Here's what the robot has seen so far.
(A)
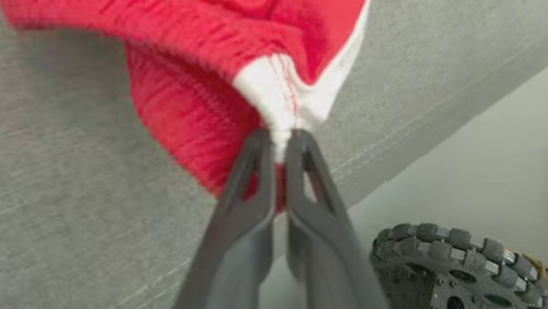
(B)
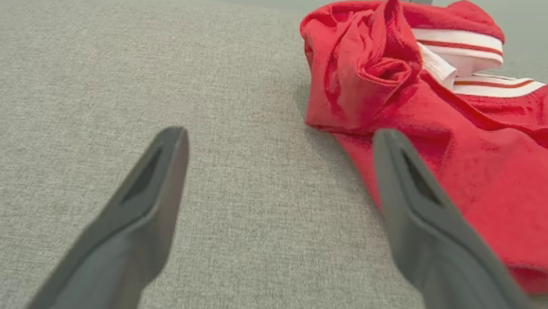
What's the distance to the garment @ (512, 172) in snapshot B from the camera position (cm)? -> 22.8 centimeters.
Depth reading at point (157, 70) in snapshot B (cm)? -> 34.0 centimeters.
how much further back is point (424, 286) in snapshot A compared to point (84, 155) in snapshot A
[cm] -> 35.2 centimeters.
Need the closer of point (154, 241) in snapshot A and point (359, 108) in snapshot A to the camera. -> Point (154, 241) in snapshot A.
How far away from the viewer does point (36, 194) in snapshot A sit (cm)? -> 15.3 centimeters.
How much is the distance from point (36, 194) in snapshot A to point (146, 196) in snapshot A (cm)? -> 3.8 centimeters.
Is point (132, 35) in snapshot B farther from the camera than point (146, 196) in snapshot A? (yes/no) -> Yes.
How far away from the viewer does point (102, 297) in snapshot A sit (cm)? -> 16.2 centimeters.
